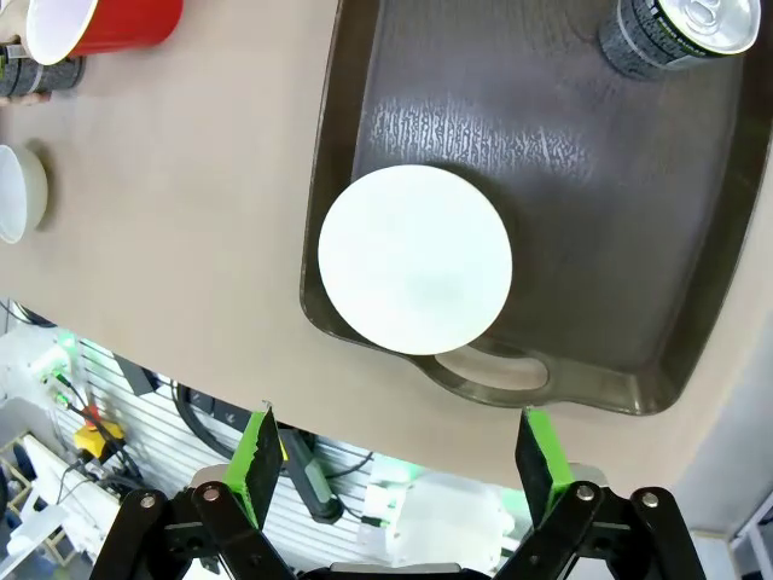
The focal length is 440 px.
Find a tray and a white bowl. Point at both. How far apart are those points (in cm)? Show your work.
Tray: pixel (621, 181), depth ≈ 25.1 cm
White bowl: pixel (417, 259), depth ≈ 24.6 cm
Offset across the image ≈ 14.5 cm
Depth offset = 25.1 − 24.6 = 0.5 cm
Distance = √(offset across the image² + depth offset²) = √(14.5² + 0.5²) = 14.5 cm
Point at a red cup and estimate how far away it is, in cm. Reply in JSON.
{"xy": [63, 27], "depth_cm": 19.3}
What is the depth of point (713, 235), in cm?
24.4
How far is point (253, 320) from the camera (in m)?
0.362
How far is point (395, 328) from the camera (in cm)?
26.5
